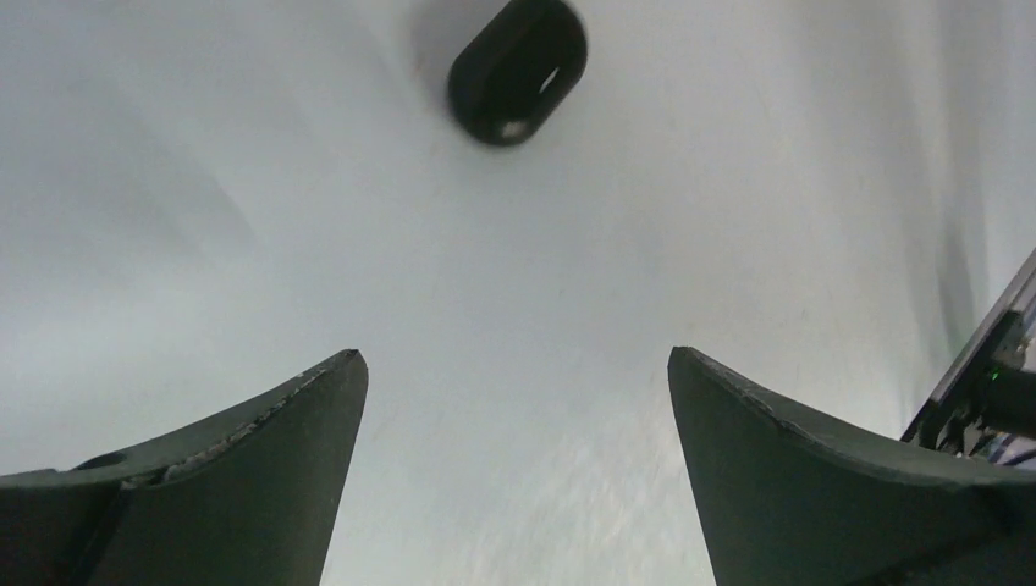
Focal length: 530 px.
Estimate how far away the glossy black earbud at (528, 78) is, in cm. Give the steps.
Physical size ≈ 3.7 cm
Endpoints: (479, 33), (556, 104)
Size in pixels = √((556 - 479)² + (104 - 33)²) = 105 px
Distance = focal length × physical size / size in pixels = 530 × 3.7 / 105 = 18.7 cm
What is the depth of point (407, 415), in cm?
20.2
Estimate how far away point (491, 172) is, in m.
0.208
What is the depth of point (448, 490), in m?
0.216
